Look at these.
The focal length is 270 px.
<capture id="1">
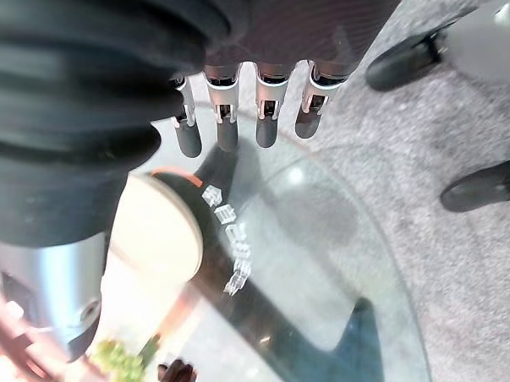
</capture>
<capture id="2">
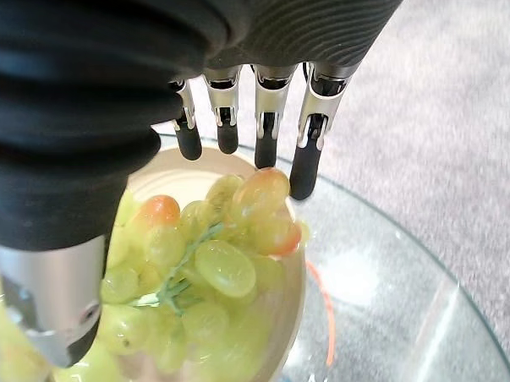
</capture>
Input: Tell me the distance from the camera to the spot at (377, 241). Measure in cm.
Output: 59.7 cm
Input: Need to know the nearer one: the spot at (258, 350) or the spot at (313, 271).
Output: The spot at (258, 350)
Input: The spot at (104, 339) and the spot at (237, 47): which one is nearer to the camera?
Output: The spot at (237, 47)
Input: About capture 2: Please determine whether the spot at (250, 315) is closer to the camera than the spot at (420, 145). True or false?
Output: True
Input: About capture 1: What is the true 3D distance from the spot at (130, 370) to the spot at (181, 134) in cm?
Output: 83.0 cm
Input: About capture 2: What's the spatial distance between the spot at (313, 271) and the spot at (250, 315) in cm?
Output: 47.9 cm
